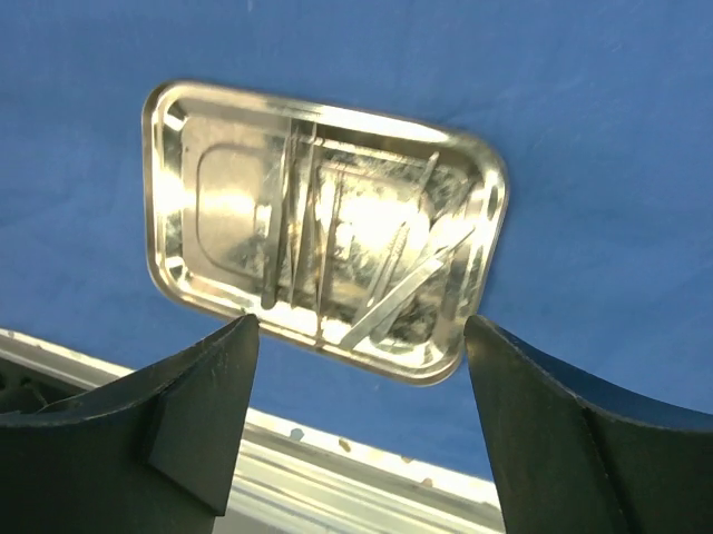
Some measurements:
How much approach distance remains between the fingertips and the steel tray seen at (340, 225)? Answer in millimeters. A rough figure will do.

123 mm.

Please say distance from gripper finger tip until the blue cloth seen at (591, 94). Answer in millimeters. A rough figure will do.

167 mm.

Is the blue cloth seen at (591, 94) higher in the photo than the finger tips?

Yes.

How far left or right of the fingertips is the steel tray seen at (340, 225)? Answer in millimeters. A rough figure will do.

15 mm to the left.

